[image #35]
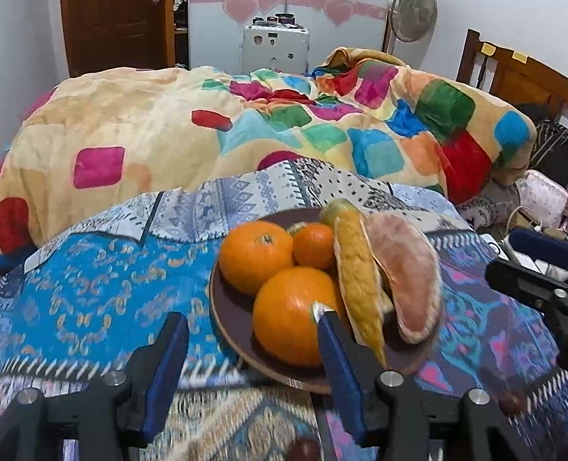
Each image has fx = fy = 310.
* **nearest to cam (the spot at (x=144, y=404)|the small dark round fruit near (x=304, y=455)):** the spot at (x=144, y=404)
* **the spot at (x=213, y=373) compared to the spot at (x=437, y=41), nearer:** the spot at (x=213, y=373)
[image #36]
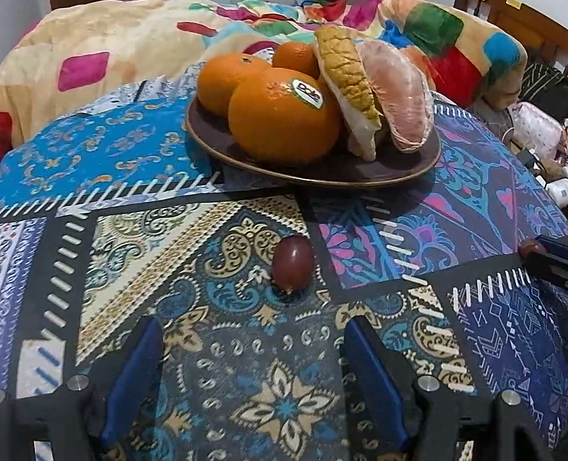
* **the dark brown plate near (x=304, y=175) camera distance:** 0.171 m
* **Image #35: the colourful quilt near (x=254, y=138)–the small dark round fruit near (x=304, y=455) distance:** 0.425 m
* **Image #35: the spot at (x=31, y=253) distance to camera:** 0.427 m
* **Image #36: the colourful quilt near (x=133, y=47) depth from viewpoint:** 0.404 m
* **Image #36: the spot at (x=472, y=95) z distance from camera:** 0.530 m
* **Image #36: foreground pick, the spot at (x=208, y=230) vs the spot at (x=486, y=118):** the spot at (x=208, y=230)
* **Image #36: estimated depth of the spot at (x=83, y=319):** 0.116 m
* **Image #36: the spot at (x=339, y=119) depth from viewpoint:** 0.164 m
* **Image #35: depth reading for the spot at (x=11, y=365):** 0.161 m
